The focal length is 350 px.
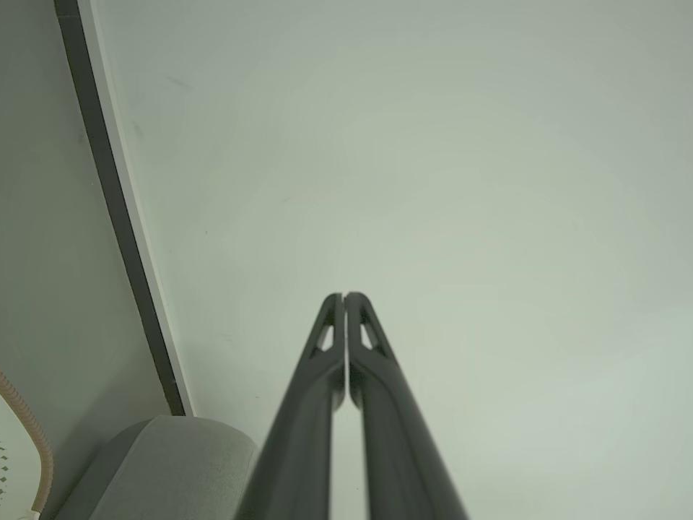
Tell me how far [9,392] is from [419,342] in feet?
2.459

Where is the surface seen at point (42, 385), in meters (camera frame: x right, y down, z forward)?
(-0.513, 0.211, 0.554)

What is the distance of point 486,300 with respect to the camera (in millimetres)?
808

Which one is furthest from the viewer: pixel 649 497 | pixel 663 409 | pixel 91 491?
pixel 649 497

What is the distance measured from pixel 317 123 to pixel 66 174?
458 millimetres

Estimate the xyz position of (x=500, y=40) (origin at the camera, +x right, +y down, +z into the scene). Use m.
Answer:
(0.254, -0.361, 0.591)

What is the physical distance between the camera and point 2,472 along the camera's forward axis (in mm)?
379

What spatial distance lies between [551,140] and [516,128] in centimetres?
7.0

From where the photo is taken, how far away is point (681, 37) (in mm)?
579

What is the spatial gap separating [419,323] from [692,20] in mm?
728

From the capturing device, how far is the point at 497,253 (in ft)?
2.483

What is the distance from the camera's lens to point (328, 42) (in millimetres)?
595

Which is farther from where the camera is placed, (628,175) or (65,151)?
(628,175)

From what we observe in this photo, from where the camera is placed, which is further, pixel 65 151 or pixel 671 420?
pixel 671 420

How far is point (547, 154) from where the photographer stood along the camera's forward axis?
668mm

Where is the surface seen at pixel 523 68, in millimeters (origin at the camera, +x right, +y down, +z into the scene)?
(300, -325, 608)

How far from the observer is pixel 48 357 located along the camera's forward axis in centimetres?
56.5

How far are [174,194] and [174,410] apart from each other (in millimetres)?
637

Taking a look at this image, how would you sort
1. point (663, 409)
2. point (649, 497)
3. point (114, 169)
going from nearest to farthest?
point (114, 169), point (663, 409), point (649, 497)

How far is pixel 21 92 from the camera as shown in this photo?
1.677 ft

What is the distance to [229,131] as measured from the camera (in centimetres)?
65.6

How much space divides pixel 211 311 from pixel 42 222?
0.378m

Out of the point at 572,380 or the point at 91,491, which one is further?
the point at 572,380
